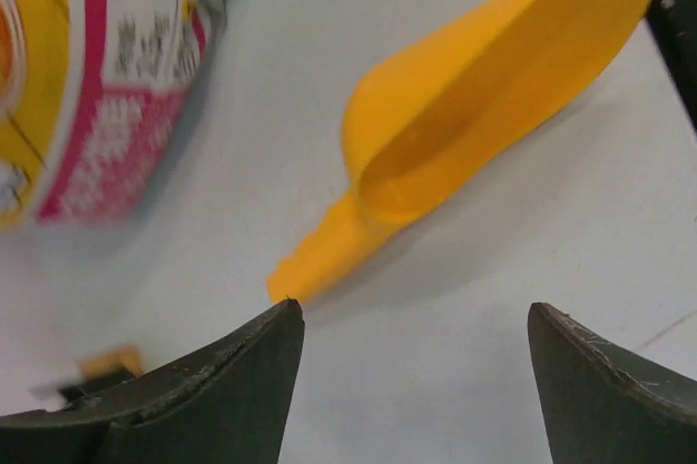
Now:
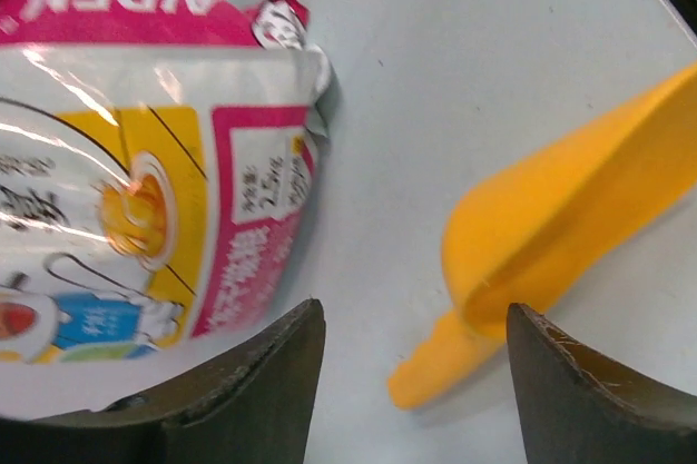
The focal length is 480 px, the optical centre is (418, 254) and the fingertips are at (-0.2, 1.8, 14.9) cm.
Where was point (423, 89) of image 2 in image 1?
out of view
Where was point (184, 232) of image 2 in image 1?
[34, 79]
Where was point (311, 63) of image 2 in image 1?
out of view
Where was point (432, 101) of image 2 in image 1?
out of view
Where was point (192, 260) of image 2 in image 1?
[43, 119]
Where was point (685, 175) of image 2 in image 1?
[581, 71]
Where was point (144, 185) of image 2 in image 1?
out of view
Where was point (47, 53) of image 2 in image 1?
out of view
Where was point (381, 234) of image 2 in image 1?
[276, 125]
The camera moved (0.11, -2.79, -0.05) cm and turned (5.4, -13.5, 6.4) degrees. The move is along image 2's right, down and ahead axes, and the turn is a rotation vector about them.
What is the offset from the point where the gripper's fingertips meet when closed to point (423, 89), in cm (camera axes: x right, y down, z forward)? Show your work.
In image 1: out of view, so can't triangulate
Depth ≈ 23.6 cm
Right of the camera = (x - centre x) × depth / focal length = (423 - 418) × 23.6 / 480 = 0.2 cm
Down from the camera = (y - centre y) × depth / focal length = (89 - 254) × 23.6 / 480 = -8.1 cm
From the fingertips = (right, down, depth) - fingertips = (0.2, -8.1, 23.6) - (-0.2, 1.8, 14.9) = (0.4, -9.9, 8.7) cm
Between the fingers? no
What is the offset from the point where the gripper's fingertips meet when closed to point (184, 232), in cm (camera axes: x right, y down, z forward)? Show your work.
In image 1: (34, 79)
Lens distortion: small
With the camera's turn undone = (34, 79) rotated by (-5.4, 13.5, -6.4) degrees = (187, 180)
Disparity in y = 180 - 232 = -52 px
Pixels from centre = 180 - 254 = -74 px
Depth = (focal length × move down - pixels from centre × move ahead) / disparity = (480 × (-2.79) - (-74) × (-0.05)) / (-52) = (-1339.2 - 3.7) / (-52) = -1342.9 / (-52) = 25.8 cm
Right of the camera = (x - centre x) × depth / focal length = (184 - 418) × 25.8 / 480 = -12.6 cm
Down from the camera = (y - centre y) × depth / focal length = (232 - 254) × 25.8 / 480 = -1.2 cm
From the fingertips = (right, down, depth) - fingertips = (-12.6, -1.2, 25.8) - (-0.2, 1.8, 14.9) = (-12.4, -3.0, 10.9) cm
Between the fingers? no
